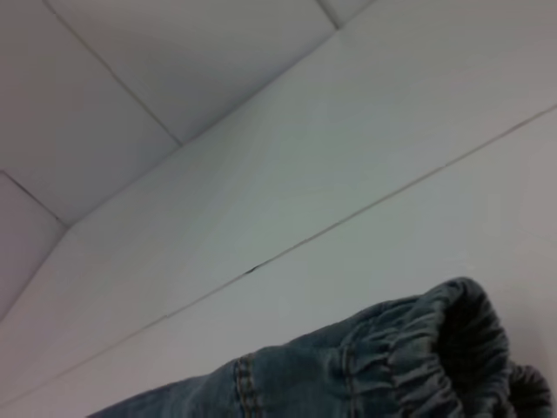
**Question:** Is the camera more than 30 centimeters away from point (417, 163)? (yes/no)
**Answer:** yes

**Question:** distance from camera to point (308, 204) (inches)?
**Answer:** Close to 20.1 inches.

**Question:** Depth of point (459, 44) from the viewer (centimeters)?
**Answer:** Looks like 55.5 centimeters.

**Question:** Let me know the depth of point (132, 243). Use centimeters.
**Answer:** Somewhere near 82.6 centimeters.

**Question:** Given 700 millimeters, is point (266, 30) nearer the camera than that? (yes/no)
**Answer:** no

